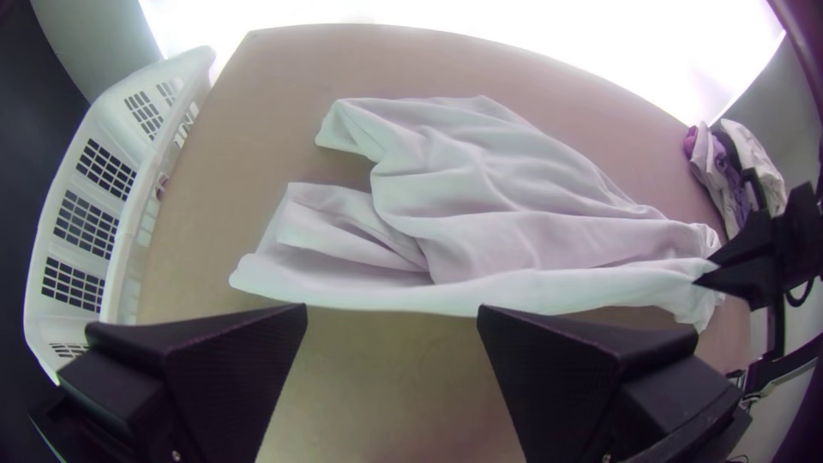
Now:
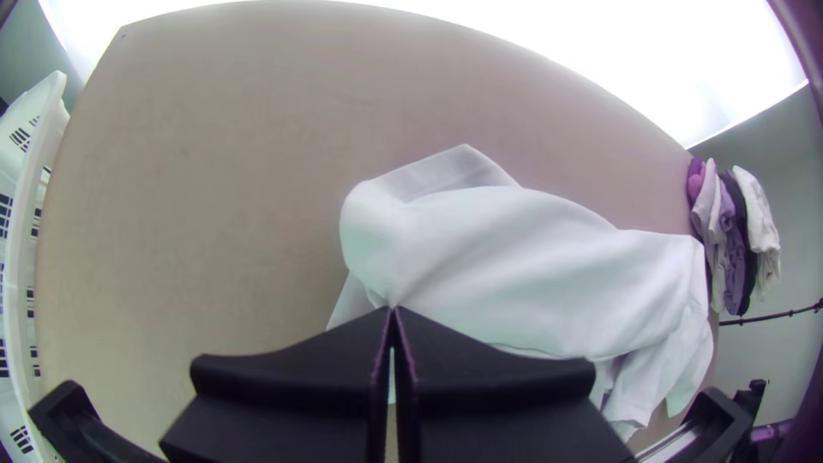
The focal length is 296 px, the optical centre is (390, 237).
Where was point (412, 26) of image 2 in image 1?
[451, 40]
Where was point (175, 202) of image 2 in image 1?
[323, 111]
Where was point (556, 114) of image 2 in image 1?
[550, 85]
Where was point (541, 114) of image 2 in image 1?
[538, 84]
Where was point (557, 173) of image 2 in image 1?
[552, 114]
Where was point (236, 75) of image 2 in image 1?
[353, 60]
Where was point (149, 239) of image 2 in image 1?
[303, 127]
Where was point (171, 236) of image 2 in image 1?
[320, 125]
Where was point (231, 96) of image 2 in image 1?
[352, 68]
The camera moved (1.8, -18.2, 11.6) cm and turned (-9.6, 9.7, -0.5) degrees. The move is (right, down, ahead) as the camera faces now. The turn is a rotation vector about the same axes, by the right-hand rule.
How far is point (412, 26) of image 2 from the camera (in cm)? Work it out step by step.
Match in image 1: (451, 40)
Lens distortion: too large to triangulate
Depth ≈ 24.9 cm
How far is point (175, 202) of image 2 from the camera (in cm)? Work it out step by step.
Match in image 1: (323, 111)
Lens distortion: too large to triangulate
Depth ≈ 16.6 cm
